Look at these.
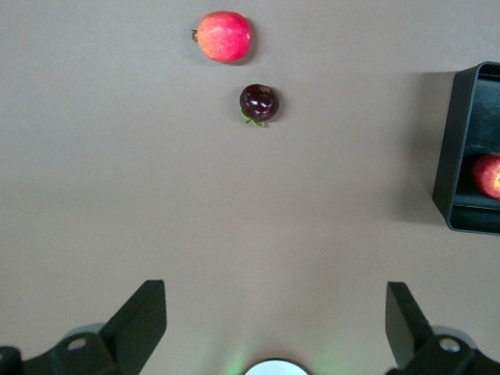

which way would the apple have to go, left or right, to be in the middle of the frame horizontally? left
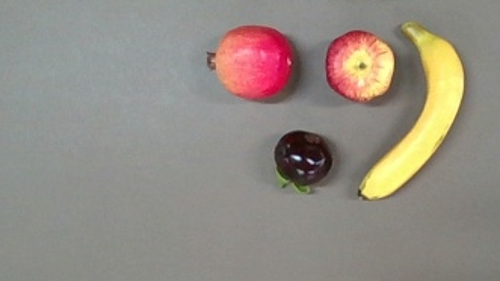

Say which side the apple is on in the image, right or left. right
